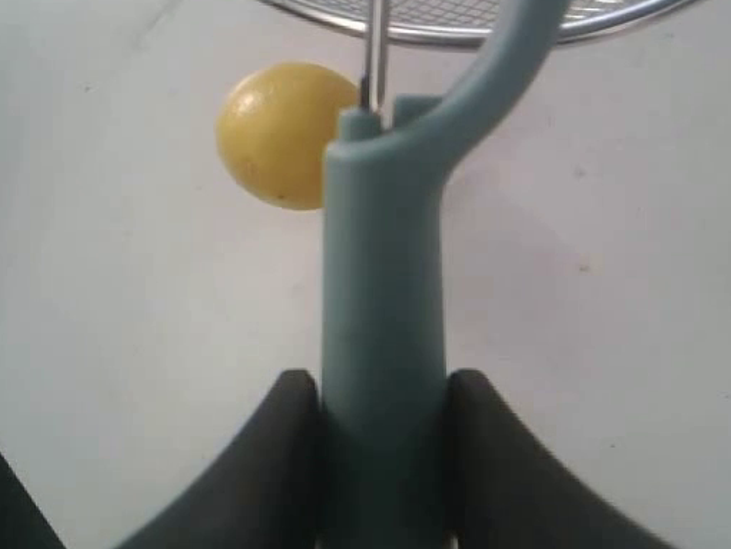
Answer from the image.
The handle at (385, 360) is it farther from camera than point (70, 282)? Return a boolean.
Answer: false
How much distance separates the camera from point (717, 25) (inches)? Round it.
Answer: Its depth is about 9 in.
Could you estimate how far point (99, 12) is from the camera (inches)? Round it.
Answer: I'd estimate 15 in.
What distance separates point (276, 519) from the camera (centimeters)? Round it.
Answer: I'd estimate 8 cm.
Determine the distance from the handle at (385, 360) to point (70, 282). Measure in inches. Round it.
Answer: 12 in
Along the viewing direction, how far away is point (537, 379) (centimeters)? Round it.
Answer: 26 cm, roughly.
